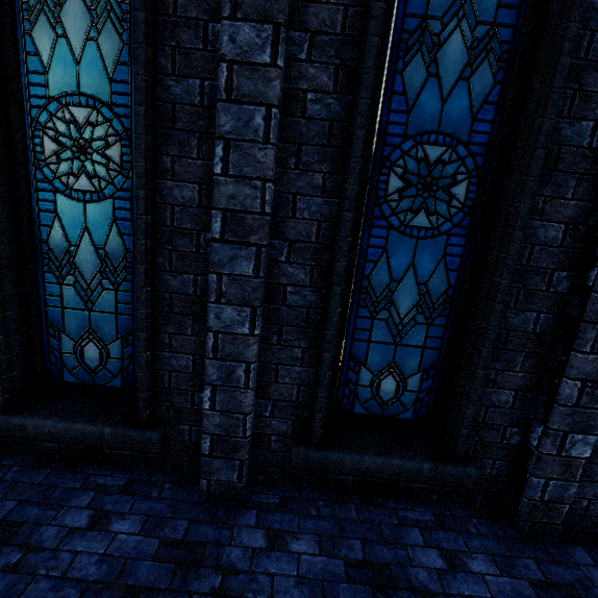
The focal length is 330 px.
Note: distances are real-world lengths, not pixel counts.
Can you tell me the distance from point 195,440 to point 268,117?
2950 millimetres

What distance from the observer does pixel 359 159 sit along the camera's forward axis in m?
2.56

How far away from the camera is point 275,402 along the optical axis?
3.17 meters

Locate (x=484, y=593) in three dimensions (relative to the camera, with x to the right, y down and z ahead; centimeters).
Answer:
(143, 228, 259)

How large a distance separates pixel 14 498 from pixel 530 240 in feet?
16.3

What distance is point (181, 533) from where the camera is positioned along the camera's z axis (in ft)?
8.97

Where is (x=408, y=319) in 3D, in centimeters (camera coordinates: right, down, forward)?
(105, 20, 322)

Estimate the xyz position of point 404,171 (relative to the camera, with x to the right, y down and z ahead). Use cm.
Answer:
(90, -109, 291)

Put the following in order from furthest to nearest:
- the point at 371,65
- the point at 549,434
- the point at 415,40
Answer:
the point at 549,434 → the point at 415,40 → the point at 371,65

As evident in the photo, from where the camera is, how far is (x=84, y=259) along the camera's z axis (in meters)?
3.10

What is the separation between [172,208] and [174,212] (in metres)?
0.03

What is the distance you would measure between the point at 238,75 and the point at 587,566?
487 centimetres

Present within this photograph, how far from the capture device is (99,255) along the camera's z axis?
122 inches

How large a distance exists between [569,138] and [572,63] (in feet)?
1.67

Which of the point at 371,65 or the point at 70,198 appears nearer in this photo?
the point at 371,65

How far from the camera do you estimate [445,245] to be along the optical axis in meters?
3.05

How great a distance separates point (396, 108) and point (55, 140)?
2.92 m

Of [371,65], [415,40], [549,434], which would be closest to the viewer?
[371,65]

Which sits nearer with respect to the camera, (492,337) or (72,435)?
(492,337)

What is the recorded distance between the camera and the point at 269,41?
224 cm

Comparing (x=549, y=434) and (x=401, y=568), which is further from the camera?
(x=549, y=434)

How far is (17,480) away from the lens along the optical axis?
3030 millimetres

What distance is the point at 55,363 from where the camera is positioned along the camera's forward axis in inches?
132
